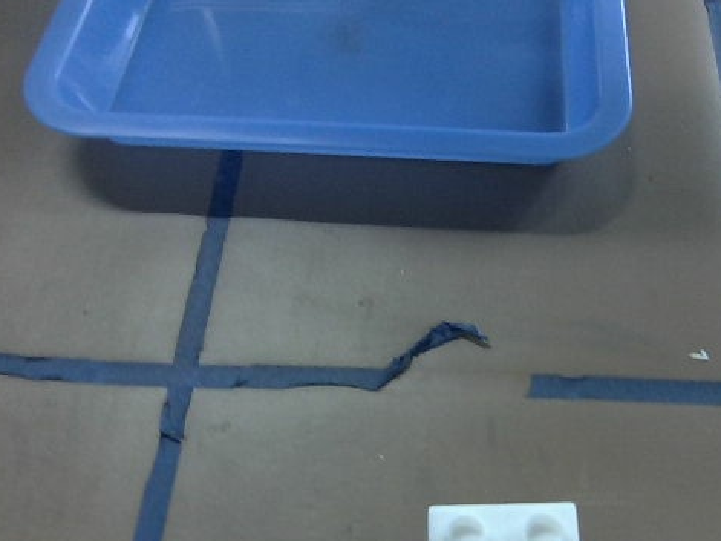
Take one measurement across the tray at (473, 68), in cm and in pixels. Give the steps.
Physical size ≈ 26.1 cm
Opposite edges: (29, 69), (628, 69)
Apparent size = 628 - 29 = 599 px
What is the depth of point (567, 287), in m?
0.298
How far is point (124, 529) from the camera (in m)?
0.250
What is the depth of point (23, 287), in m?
0.295
